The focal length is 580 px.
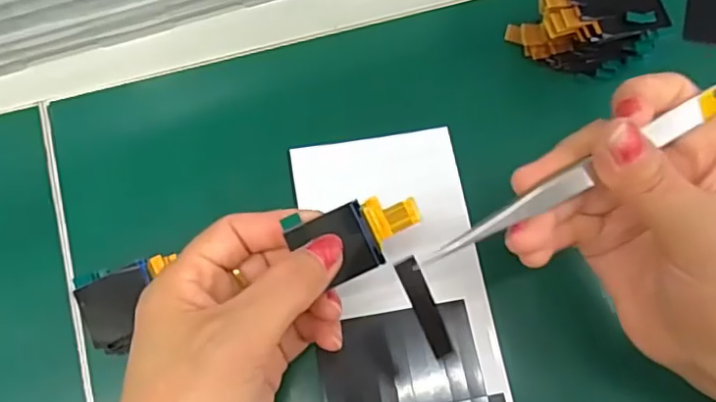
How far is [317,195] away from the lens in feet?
0.971

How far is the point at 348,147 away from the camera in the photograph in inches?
12.13

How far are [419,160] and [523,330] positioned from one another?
99mm

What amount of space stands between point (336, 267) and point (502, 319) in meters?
0.101

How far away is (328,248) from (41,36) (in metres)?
0.198

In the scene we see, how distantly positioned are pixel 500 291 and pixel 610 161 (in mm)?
104

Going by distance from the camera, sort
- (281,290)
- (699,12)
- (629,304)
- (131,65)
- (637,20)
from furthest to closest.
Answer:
(699,12), (131,65), (637,20), (629,304), (281,290)

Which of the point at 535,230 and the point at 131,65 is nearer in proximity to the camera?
the point at 535,230

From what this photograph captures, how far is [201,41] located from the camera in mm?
324

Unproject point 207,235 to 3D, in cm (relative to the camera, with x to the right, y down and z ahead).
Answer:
(-5.9, 1.4, 22.7)

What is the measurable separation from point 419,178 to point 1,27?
21.9 cm

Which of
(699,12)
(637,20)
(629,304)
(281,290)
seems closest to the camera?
(281,290)

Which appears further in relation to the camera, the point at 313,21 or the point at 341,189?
the point at 313,21

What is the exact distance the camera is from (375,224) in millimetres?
226

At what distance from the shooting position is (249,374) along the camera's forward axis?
189 mm

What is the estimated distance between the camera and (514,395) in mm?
266

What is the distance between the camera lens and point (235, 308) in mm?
193

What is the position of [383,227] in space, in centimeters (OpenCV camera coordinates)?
(1.0, 1.1, 22.6)

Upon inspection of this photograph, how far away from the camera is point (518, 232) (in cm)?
20.1

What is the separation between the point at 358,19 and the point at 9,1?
172mm

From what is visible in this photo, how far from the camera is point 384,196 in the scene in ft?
0.990

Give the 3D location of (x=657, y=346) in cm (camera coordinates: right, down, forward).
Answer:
(11.7, 5.7, 22.6)

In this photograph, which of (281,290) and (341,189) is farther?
(341,189)
